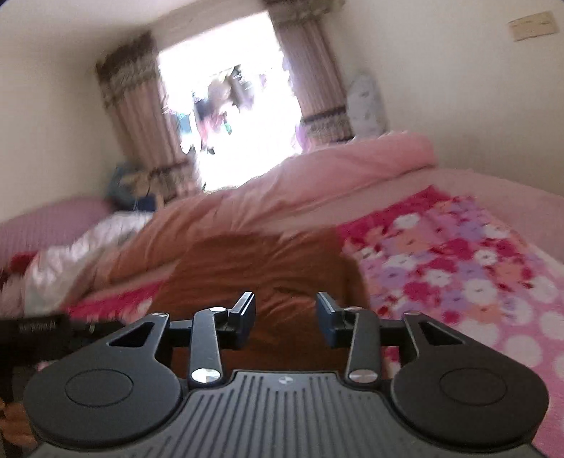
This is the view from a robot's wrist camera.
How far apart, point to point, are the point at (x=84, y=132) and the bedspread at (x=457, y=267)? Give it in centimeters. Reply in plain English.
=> Going straight from the point at (x=84, y=132) to the bedspread at (x=457, y=267) covers 318.0 cm.
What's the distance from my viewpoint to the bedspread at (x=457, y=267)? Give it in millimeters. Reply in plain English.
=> From the viewpoint of this photo, the bedspread at (x=457, y=267) is 311 mm away.
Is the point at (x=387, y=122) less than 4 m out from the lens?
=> yes
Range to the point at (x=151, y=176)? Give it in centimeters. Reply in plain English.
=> Seen from the camera, the point at (x=151, y=176) lies at a depth of 244.9 cm.
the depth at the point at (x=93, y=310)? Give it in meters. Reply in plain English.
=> The estimated depth of the point at (x=93, y=310) from the camera is 0.628 m.
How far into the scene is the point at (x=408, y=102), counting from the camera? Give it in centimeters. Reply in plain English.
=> In this image, the depth of the point at (x=408, y=102) is roughly 167.9 cm.
